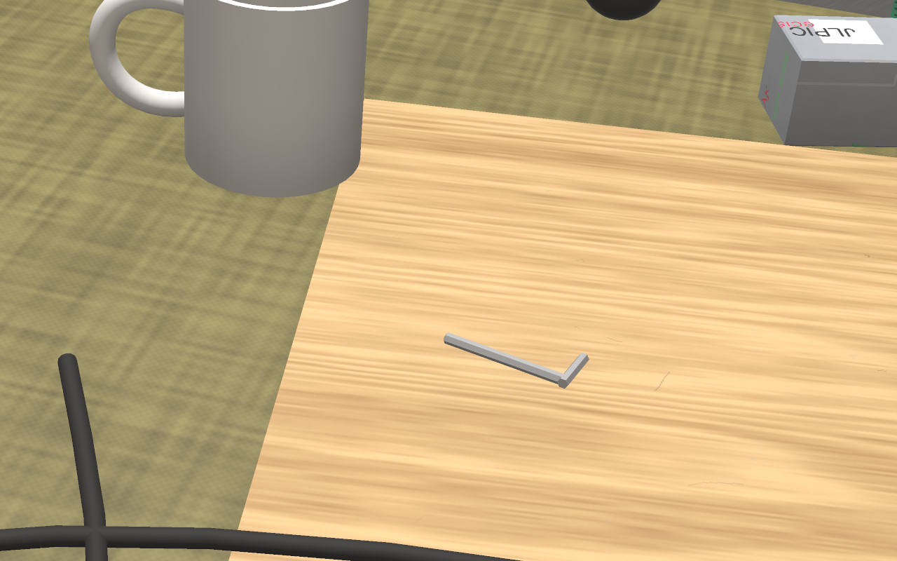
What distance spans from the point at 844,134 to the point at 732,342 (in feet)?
0.545

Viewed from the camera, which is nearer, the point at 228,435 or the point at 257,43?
the point at 228,435

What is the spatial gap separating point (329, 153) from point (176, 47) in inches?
5.53

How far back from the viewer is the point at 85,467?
51.4 cm

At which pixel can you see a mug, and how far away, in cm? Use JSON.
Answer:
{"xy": [256, 89], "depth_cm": 64.1}

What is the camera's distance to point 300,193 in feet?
2.191

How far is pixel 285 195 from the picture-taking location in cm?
66.6

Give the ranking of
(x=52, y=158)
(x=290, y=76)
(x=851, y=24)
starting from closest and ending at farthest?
(x=290, y=76)
(x=52, y=158)
(x=851, y=24)

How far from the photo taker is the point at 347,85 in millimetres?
657

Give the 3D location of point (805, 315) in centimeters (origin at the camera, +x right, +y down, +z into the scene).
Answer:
(12.8, 1.2, 62.5)

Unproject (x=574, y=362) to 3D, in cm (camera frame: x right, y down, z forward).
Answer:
(4.2, 2.8, 58.3)

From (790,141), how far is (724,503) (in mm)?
244

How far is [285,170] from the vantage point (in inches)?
25.99

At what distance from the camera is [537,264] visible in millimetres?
640

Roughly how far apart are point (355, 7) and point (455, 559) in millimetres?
236

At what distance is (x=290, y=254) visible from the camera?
635 mm

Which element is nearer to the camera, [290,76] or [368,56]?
[290,76]

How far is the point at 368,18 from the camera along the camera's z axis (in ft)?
2.665
